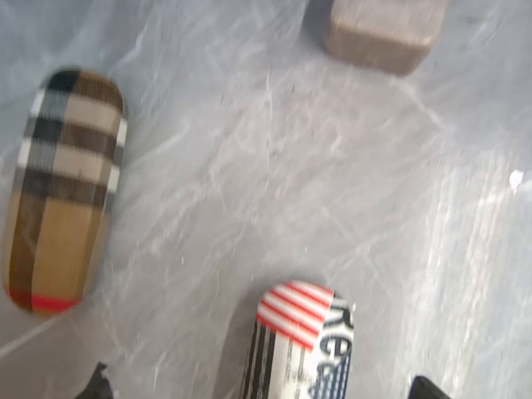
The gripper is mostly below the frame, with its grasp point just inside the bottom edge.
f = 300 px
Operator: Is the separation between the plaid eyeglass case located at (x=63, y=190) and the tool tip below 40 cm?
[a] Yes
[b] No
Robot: a
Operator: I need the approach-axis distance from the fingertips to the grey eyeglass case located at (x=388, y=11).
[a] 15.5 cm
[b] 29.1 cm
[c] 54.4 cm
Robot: a
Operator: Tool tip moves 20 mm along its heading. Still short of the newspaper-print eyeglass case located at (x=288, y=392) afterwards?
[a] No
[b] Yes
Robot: b
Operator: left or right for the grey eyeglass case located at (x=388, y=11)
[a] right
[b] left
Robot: a
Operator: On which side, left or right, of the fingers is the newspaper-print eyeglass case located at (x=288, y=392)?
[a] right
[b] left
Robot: a
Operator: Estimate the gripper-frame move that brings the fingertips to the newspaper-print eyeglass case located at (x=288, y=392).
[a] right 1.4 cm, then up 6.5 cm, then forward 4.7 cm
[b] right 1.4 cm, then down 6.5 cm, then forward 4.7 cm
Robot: b
